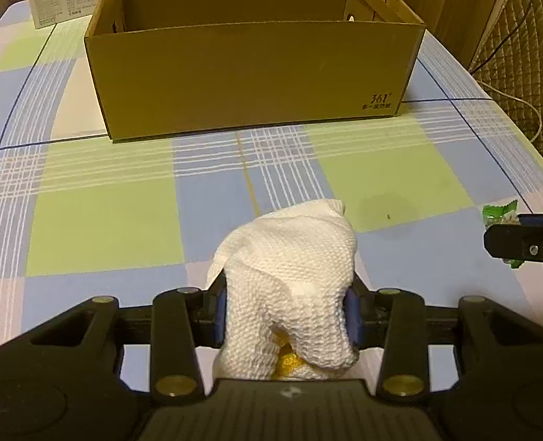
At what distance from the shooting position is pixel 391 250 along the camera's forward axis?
336 mm

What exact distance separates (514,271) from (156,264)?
33.1 cm

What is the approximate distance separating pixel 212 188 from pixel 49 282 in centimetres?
17.5

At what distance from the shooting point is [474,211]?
0.37m

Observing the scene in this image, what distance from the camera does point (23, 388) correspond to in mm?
55

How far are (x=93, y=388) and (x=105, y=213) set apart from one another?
0.31 metres

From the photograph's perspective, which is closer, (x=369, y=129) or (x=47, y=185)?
(x=47, y=185)

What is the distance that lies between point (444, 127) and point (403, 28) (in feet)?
0.51

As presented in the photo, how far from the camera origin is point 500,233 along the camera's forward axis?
0.617 ft

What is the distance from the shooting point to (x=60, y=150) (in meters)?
0.38

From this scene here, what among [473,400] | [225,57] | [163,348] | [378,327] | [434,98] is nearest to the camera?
[473,400]

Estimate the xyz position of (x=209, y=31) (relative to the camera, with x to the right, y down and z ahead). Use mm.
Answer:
(-55, -162, 305)

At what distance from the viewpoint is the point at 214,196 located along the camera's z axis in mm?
360

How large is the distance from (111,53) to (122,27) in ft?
0.57

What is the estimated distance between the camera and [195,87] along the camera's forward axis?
0.35 m

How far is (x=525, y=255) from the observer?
17.0 cm

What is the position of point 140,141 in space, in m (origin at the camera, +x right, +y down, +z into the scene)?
(-0.142, -0.083, 0.396)

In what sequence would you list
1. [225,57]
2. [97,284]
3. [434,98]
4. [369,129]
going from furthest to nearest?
[434,98] > [369,129] > [225,57] > [97,284]

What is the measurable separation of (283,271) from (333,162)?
0.29 m

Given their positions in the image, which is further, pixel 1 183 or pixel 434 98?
pixel 434 98

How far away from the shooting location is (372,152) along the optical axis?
0.41 metres

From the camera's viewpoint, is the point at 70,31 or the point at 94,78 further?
the point at 70,31

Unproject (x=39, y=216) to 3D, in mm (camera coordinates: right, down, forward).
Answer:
(-224, 1, 328)
